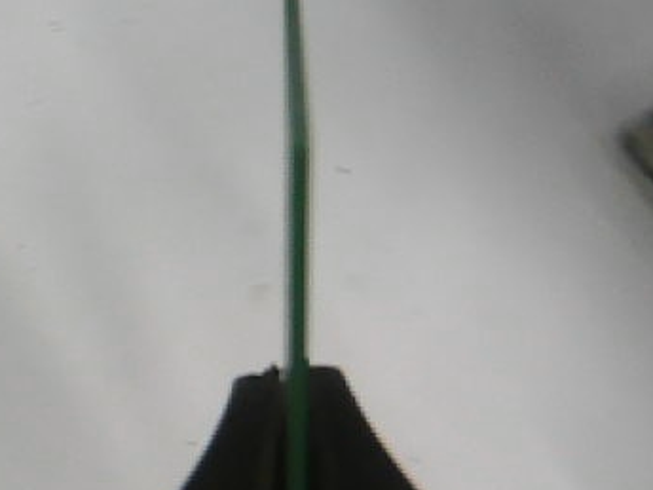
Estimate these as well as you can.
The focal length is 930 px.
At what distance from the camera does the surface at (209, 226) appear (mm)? 285
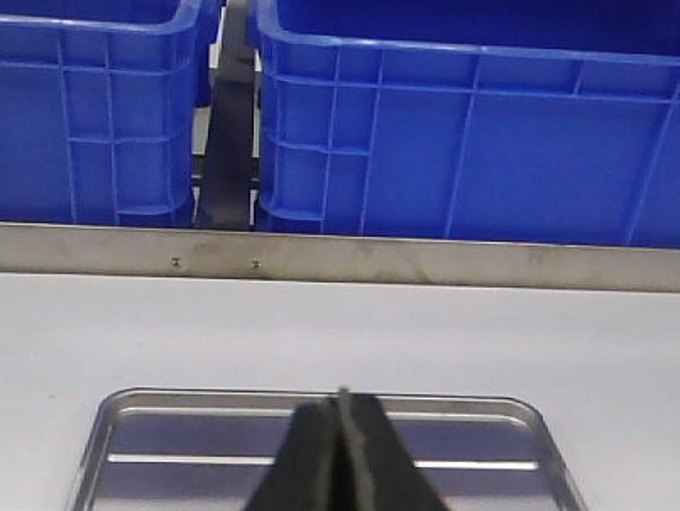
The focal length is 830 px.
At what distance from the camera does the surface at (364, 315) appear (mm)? 568
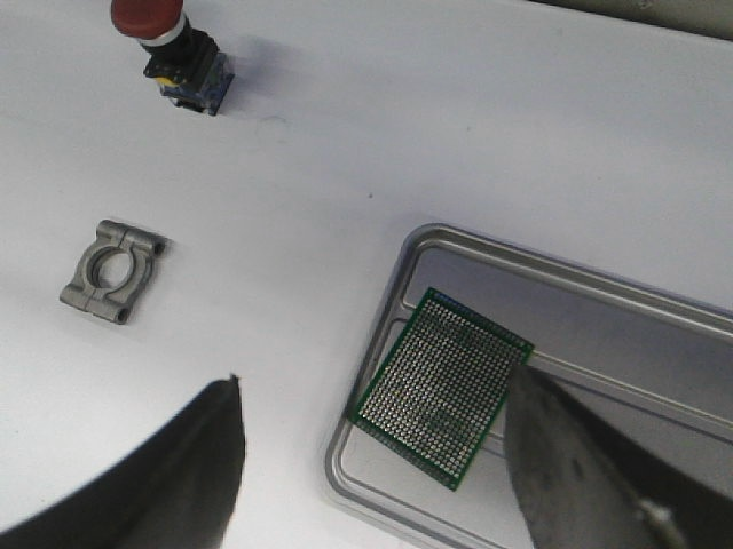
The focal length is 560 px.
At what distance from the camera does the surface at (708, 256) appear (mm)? 288
